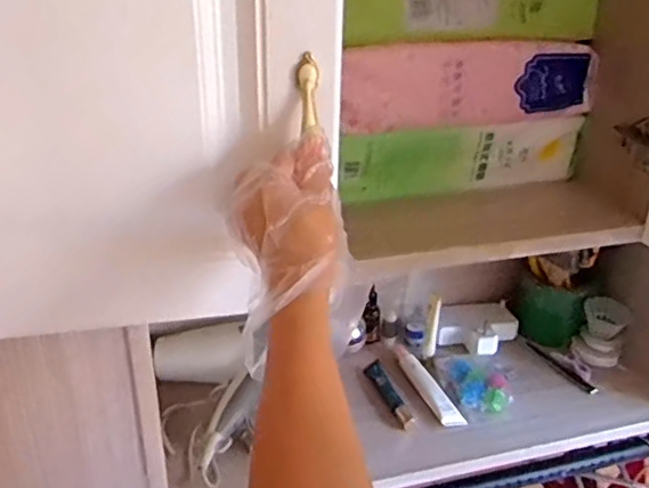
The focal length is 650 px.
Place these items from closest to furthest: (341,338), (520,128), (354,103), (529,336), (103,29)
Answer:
1. (103,29)
2. (354,103)
3. (520,128)
4. (341,338)
5. (529,336)

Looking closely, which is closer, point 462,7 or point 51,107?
point 51,107

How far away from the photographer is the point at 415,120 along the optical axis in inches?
27.79

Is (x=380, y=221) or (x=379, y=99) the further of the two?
(x=380, y=221)

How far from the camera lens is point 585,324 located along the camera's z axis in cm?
98.5

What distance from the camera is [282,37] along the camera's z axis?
461 mm

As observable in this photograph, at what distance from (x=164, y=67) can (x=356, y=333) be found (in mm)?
580

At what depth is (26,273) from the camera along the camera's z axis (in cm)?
50.2

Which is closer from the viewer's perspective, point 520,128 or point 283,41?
point 283,41

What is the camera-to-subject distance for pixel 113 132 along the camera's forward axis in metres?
0.466

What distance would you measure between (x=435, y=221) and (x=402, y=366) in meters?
0.271

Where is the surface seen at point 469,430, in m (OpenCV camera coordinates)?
(0.187, 0.240, 0.840)

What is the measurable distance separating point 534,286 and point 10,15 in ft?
2.709

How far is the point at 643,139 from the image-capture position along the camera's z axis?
2.284 feet

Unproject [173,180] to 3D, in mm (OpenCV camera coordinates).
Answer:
(-113, -47, 489)

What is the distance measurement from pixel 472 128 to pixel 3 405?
0.552 meters

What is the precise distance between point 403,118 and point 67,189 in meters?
0.364

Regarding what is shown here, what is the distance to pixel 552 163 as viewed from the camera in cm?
81.1

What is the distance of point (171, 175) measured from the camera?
1.598ft

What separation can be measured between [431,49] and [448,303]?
497 millimetres

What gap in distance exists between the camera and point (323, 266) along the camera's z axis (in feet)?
1.400

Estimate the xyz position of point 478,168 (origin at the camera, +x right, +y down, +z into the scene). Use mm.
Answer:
(179, -88, 763)

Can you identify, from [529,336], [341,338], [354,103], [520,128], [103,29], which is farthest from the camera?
[529,336]
